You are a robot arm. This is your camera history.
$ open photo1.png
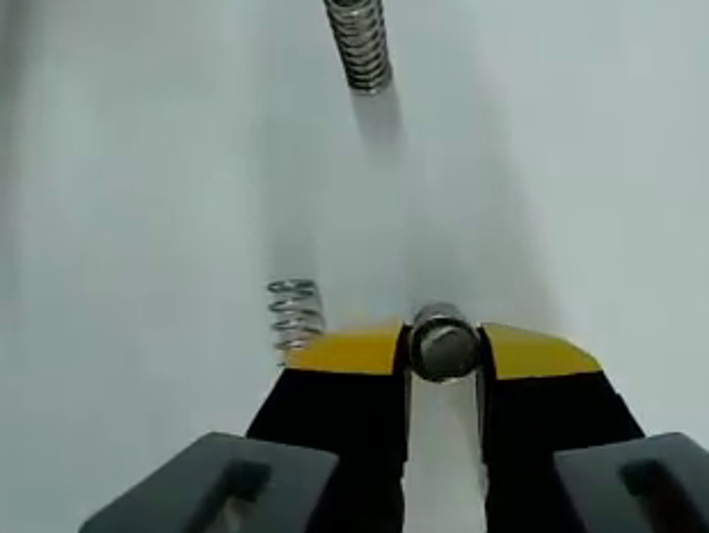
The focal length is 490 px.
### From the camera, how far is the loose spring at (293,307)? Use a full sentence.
The loose spring at (293,307) appears at a camera distance of 15.7 cm.

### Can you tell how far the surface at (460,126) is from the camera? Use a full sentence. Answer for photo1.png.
Looking through the camera, the surface at (460,126) is about 15.8 cm away.

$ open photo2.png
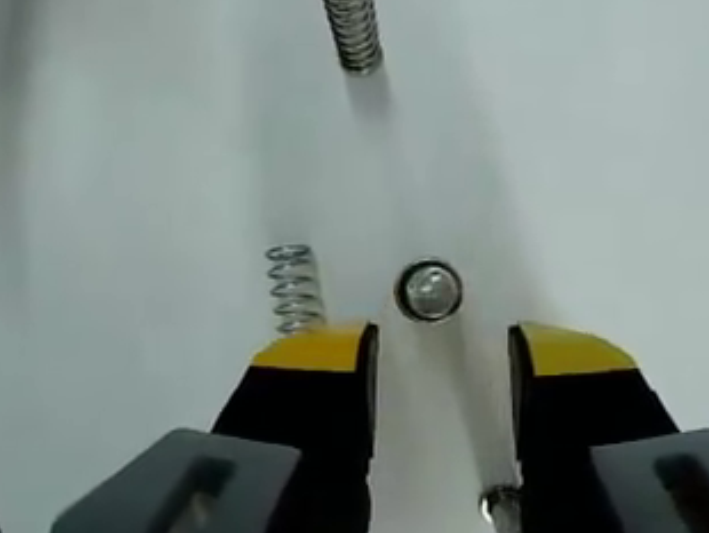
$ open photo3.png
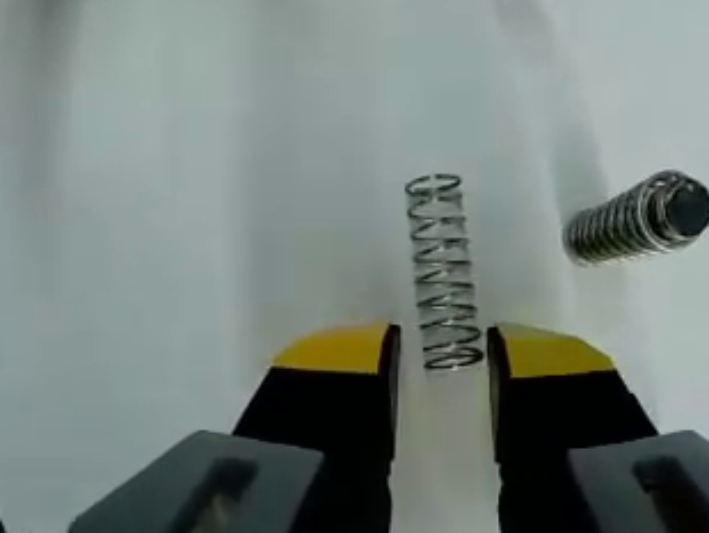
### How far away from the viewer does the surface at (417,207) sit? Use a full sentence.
Seen from the camera, the surface at (417,207) lies at a depth of 13.1 cm.

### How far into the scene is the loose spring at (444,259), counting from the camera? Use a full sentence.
From the lens, the loose spring at (444,259) is about 12.8 cm away.

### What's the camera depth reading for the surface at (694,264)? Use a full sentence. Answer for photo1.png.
From the lens, the surface at (694,264) is about 14.1 cm away.

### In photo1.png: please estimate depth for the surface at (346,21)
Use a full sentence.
The range from the camera to the surface at (346,21) is 11.5 cm.

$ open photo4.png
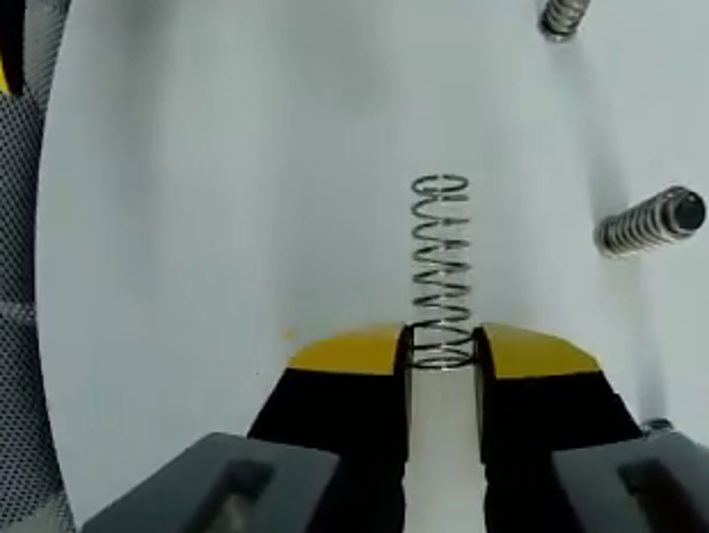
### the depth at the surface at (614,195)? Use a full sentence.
From the viewpoint of this photo, the surface at (614,195) is 16.6 cm away.

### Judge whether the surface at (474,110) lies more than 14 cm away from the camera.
yes

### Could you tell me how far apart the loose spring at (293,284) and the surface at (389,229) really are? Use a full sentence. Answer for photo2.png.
The vector from the loose spring at (293,284) to the surface at (389,229) has a length of 3.8 cm.

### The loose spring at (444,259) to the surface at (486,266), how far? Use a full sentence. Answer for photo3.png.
A straight line from the loose spring at (444,259) to the surface at (486,266) would be 1.1 cm long.

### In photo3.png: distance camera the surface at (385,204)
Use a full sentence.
The surface at (385,204) lies at roughly 13.3 cm from the camera.

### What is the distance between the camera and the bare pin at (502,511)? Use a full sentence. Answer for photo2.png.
In camera coordinates, the bare pin at (502,511) has a depth of 14.3 cm.

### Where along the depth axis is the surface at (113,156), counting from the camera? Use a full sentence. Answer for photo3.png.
Along the camera's viewing axis, the surface at (113,156) is 14.7 cm out.

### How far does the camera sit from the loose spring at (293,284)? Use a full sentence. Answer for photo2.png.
The loose spring at (293,284) sits 16.5 cm from the camera.

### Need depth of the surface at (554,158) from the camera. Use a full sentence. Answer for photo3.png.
The distance between the camera and the surface at (554,158) comes out to 12.7 cm.

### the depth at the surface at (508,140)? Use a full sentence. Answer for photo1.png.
The distance between the lens and the surface at (508,140) is 15.5 cm.

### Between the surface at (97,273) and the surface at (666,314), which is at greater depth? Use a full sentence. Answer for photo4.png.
For the surface at (97,273) versus the surface at (666,314), the deeper object is the surface at (97,273).

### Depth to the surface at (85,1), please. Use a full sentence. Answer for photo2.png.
The scene depth at the surface at (85,1) is 19.9 cm.

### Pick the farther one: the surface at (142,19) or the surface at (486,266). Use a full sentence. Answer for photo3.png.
Of the surface at (142,19) and the surface at (486,266), the camera is farther from the surface at (142,19).

